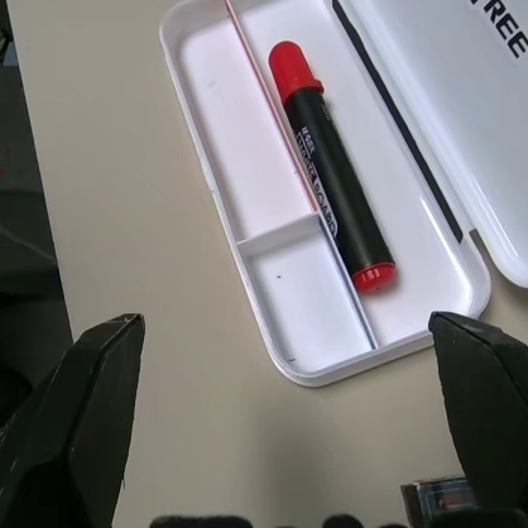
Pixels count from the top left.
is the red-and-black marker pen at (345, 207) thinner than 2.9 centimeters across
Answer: Yes
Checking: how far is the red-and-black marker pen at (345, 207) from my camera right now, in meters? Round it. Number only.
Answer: 0.20
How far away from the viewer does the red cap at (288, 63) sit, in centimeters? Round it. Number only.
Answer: 23
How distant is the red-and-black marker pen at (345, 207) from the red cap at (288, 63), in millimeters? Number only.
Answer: 78
